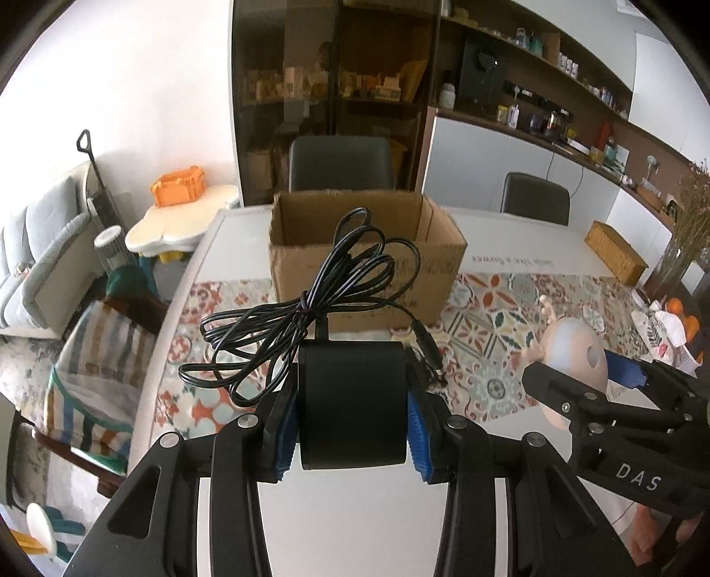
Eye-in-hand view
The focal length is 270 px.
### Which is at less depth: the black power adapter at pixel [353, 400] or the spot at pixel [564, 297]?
black power adapter at pixel [353, 400]

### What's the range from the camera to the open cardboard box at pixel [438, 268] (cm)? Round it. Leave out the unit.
31

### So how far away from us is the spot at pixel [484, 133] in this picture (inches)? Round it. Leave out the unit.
36

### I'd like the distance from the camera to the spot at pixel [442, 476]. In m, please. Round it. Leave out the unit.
0.06

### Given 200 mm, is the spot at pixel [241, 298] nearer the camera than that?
no

